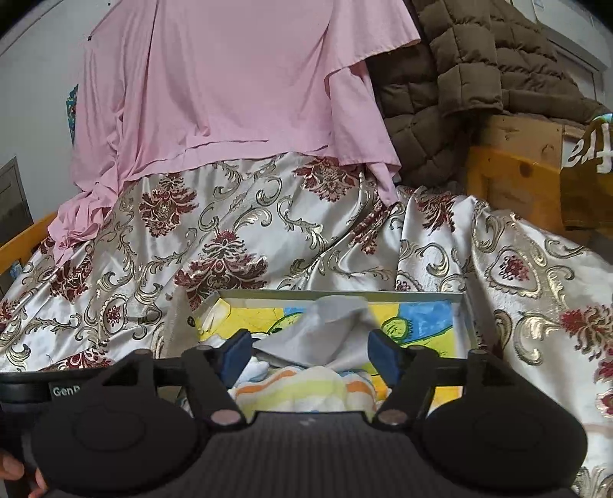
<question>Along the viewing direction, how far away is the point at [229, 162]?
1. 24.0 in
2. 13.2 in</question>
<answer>1. 24.0 in</answer>
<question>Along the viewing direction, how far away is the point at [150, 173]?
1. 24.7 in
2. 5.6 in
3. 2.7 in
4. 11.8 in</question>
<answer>1. 24.7 in</answer>
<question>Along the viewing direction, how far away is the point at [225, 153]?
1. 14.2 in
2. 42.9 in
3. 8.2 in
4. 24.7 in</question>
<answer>4. 24.7 in</answer>
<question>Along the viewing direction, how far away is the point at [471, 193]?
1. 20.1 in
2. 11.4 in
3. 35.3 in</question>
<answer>1. 20.1 in</answer>
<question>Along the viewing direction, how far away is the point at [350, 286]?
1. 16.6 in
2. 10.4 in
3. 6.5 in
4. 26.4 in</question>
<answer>1. 16.6 in</answer>
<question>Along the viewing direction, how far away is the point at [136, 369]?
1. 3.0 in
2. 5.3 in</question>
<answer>1. 3.0 in</answer>
